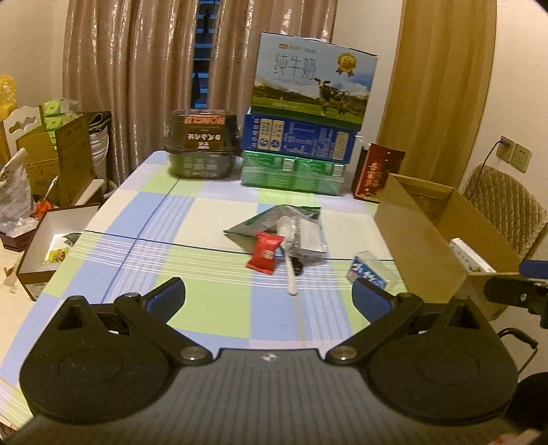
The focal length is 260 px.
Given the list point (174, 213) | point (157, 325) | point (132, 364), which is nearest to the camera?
point (132, 364)

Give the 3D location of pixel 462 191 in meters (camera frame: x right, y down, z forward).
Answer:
(0.813, -0.110, 0.849)

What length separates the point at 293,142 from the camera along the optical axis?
59.2cm

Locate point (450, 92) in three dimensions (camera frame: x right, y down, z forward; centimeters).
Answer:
(67.1, -46.4, 68.5)

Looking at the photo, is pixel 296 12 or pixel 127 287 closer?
pixel 127 287

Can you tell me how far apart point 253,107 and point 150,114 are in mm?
1191

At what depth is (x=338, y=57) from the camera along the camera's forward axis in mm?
470

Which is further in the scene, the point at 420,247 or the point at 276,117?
the point at 276,117

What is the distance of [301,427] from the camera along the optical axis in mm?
37

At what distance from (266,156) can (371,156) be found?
26.4 centimetres

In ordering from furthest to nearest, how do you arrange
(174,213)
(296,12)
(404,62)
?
1. (296,12)
2. (404,62)
3. (174,213)

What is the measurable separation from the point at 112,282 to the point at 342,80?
601 mm

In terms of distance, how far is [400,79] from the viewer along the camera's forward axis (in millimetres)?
669

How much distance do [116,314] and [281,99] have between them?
552 mm

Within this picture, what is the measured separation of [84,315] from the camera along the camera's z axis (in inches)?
2.66

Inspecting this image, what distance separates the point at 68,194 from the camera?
91.8 centimetres

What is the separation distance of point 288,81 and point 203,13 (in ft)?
3.767

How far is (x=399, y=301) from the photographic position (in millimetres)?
91

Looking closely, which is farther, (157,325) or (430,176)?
(430,176)

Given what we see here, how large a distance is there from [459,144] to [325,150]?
2.243 feet

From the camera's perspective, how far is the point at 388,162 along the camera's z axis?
1.927ft

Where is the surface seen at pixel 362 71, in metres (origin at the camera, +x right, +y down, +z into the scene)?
(0.212, -0.333, 0.484)

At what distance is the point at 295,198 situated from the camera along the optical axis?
0.624m
